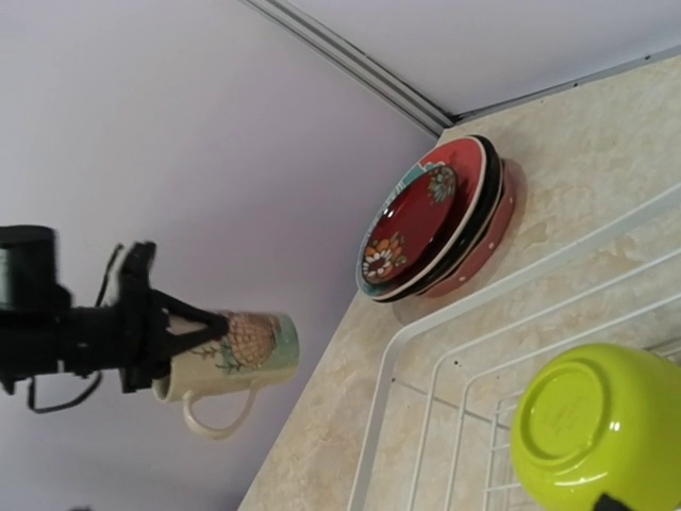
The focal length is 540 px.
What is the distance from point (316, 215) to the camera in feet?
2.688

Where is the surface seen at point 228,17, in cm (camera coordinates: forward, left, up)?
(76.1, 15.9, 35.4)

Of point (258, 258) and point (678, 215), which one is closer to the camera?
point (678, 215)

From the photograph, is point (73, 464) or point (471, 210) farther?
point (73, 464)

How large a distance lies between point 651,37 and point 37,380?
85.6cm

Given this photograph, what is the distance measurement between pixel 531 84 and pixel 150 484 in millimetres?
774

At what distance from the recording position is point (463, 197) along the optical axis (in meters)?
0.548

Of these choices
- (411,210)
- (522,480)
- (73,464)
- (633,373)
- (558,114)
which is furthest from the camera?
(73,464)

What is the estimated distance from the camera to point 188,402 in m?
0.476

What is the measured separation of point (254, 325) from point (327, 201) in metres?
0.333

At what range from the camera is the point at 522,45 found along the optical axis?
60.5 cm

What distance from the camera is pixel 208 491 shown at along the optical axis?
0.772 metres

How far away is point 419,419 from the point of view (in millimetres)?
500

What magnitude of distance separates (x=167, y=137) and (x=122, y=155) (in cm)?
6.8

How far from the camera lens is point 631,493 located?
0.740 ft

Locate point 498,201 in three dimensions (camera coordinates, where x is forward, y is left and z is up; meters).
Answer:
(0.526, -0.162, 0.054)

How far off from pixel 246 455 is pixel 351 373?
24.9cm

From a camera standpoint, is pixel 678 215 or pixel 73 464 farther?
pixel 73 464

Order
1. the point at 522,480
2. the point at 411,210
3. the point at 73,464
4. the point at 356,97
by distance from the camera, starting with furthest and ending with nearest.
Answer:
the point at 356,97 → the point at 73,464 → the point at 411,210 → the point at 522,480

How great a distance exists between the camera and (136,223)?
2.386 feet

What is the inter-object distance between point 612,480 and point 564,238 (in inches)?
10.42

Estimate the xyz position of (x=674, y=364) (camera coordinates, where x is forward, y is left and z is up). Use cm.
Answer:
(26.3, -18.4, -5.9)

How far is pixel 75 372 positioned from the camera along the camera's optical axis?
1.416 ft
